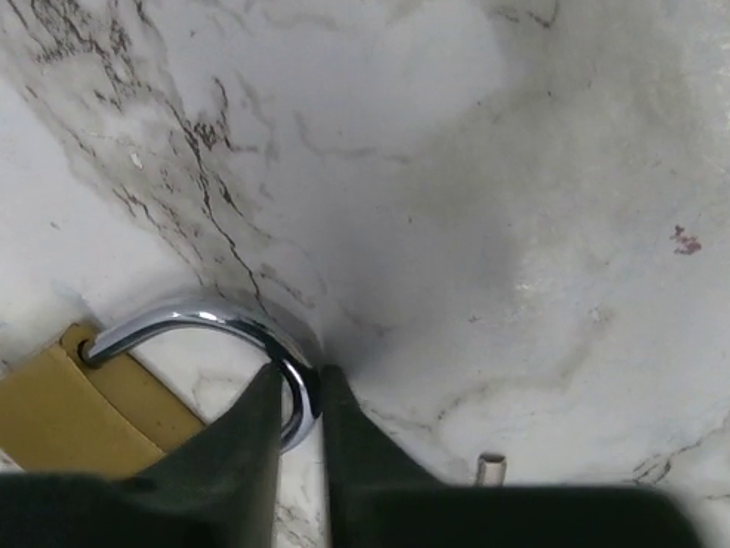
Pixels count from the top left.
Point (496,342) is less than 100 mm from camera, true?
no
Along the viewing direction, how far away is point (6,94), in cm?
Roughly 11.9 cm from the viewpoint.
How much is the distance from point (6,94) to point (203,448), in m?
Estimated: 0.088 m.
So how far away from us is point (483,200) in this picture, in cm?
Looks like 11.8 cm.
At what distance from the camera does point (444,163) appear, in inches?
Approximately 4.5 in.
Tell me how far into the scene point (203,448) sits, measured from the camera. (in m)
0.088 m.
